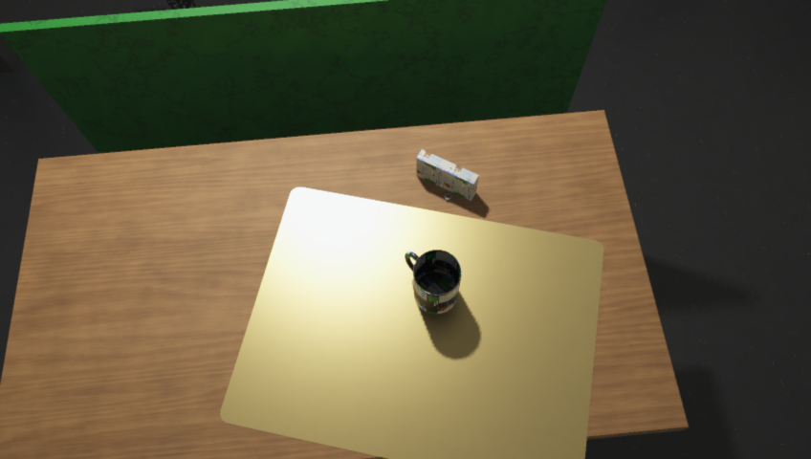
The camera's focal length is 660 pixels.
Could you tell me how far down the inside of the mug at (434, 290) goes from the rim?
98 millimetres.
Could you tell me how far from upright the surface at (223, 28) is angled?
0 deg.
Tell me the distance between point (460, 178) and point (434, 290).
206 millimetres.
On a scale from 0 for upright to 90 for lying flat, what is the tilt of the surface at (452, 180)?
1 deg.
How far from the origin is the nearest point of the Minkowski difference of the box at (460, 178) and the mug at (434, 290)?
154 millimetres.
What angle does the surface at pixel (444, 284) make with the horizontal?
0 deg.
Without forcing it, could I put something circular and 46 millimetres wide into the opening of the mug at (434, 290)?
Yes.
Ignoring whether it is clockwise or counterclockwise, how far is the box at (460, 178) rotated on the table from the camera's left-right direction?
29 deg.
